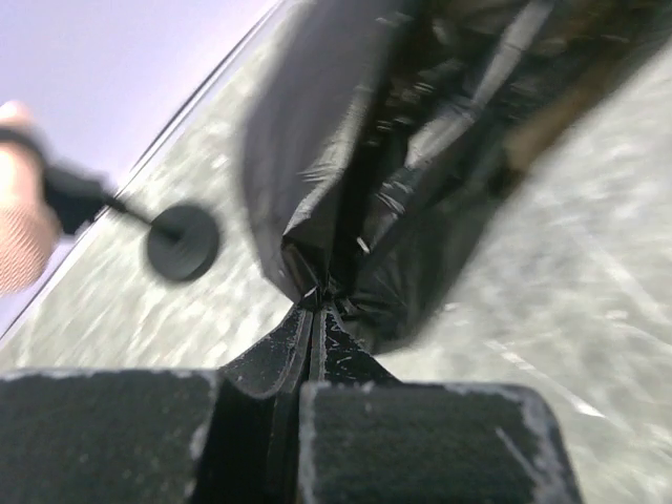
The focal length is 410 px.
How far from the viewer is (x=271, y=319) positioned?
45.7 cm

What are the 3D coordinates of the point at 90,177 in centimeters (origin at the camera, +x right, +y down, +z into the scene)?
(-20.7, -6.5, 34.6)

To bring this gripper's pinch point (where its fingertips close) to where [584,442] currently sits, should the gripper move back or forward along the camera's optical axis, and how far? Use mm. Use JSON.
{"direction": "forward", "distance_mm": 190}

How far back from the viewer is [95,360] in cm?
50.6

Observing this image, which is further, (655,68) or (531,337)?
(655,68)

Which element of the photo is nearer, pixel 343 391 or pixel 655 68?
pixel 343 391

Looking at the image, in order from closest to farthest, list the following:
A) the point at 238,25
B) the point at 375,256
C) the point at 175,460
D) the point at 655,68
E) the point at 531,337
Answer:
1. the point at 175,460
2. the point at 375,256
3. the point at 531,337
4. the point at 655,68
5. the point at 238,25

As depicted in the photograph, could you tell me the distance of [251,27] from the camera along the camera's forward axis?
0.64m

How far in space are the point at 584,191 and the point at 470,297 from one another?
15.6 cm

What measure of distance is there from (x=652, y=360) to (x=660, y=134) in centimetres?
22.4

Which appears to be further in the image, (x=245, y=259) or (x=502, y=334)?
(x=245, y=259)

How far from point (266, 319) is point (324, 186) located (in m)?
0.35

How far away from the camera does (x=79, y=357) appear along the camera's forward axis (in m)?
0.52

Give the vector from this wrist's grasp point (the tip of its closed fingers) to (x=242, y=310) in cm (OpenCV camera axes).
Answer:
(-10.0, 4.6, 32.2)

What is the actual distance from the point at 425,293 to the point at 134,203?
0.52 m

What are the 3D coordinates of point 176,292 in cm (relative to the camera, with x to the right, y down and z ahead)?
(-19.4, 4.6, 50.5)

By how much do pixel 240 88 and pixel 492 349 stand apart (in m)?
0.48

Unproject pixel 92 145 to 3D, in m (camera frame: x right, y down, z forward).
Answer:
(-0.329, -0.149, 0.554)

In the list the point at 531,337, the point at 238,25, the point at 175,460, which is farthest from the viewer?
the point at 238,25

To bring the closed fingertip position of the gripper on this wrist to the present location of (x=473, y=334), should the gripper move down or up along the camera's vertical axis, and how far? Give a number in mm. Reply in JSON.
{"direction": "down", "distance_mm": 59}

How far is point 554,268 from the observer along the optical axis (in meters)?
0.39

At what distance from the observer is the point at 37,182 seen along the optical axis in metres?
0.28

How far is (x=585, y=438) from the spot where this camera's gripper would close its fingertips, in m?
0.32

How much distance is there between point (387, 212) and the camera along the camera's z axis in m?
0.14

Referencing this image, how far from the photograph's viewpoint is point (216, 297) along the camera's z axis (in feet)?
1.59

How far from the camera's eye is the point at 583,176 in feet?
1.35
